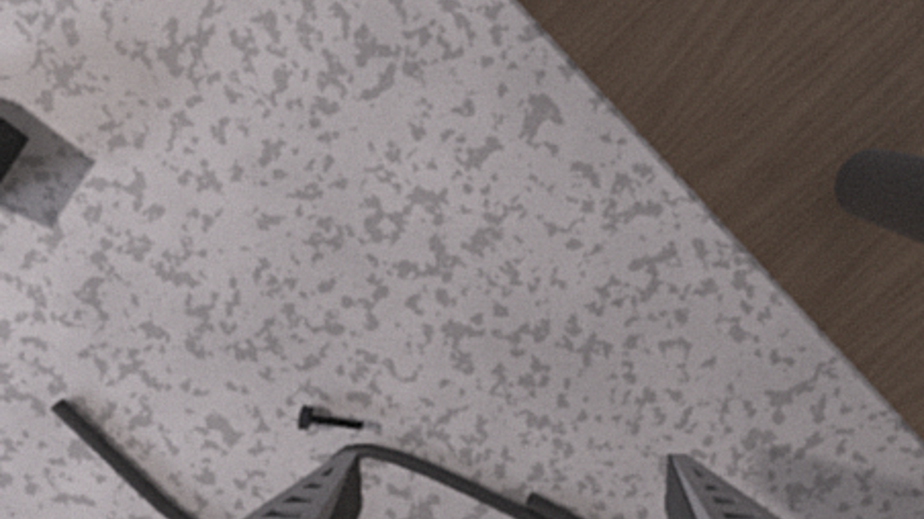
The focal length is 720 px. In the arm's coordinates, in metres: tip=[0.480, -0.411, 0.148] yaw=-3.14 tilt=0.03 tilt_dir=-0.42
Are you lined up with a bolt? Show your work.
Bolt: pixel (326, 419)
Spot straight below the gripper: (523, 332)
Offset right in the picture ≈ -0.076 m
Offset up in the picture ≈ -0.035 m
Picture right, in the arm's axes = (cos(yaw), sin(yaw)) = (cos(-3.14), sin(-3.14)) = (-1.000, -0.002)
Picture up, in the arm's axes = (-sin(yaw), cos(yaw)) = (0.002, -1.000)
Move = offset right * picture right + offset up * picture up = -0.076 * (-1.000, -0.002) + (-0.035) * (0.002, -1.000) = (0.076, 0.035) m
Target = tip + move = (0.480, -0.411) + (0.076, 0.035) = (0.556, -0.376) m
Distance to move = sqrt(0.076^2 + 0.035^2) = 0.084 m
Lined up (within 0.02 m)? 0.084 >= 0.02, so no
